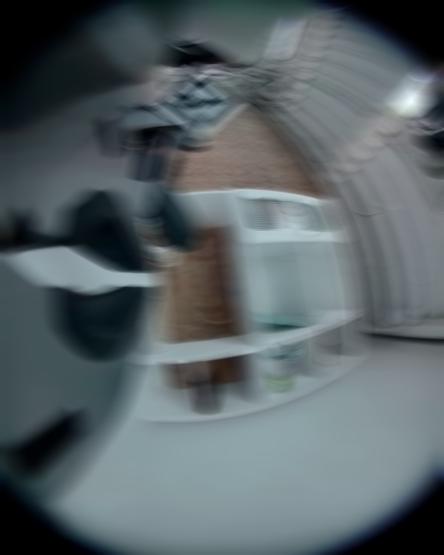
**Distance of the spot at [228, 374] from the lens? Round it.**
70 cm

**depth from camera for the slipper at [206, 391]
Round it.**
42 cm

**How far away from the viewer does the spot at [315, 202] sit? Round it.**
60 cm

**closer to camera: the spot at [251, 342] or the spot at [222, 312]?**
the spot at [251, 342]

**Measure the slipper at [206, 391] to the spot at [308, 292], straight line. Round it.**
63 cm

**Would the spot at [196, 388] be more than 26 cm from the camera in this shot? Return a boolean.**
true

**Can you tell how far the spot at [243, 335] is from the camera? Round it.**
64 cm

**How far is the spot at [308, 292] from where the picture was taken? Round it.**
57 cm

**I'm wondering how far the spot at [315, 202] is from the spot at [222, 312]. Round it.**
85 cm

